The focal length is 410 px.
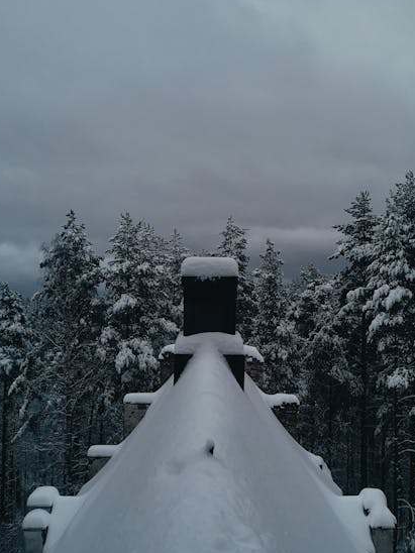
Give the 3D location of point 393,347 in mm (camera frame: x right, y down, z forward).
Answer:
(6821, 2616, 14802)

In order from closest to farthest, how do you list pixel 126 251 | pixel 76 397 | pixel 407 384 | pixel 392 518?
pixel 392 518
pixel 407 384
pixel 76 397
pixel 126 251

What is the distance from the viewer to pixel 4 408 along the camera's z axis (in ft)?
76.4

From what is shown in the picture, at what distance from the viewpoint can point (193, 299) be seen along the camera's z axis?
20.6ft

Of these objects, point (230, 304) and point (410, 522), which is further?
point (410, 522)

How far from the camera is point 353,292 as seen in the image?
54.0 ft

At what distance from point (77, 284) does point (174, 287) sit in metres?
7.35

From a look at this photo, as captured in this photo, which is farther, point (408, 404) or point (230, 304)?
point (408, 404)

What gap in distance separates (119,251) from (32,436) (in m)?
20.7

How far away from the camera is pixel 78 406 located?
16740 millimetres

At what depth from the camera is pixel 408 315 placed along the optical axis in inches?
565

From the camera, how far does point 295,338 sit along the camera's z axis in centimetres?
2248

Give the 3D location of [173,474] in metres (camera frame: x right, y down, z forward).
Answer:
(-0.16, 0.95, 1.94)

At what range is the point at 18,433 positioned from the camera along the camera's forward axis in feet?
62.4

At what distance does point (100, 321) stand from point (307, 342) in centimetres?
1147

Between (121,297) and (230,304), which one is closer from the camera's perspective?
(230,304)

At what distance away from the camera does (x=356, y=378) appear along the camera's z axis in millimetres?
20799

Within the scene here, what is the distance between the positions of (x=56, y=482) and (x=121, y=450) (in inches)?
1288

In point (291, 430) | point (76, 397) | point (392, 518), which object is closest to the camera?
point (392, 518)

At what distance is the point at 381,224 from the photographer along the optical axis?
15591 mm

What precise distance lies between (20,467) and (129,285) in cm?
2473

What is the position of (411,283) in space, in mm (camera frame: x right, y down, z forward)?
(7261, 237, 14435)

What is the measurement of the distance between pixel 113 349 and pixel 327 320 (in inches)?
428
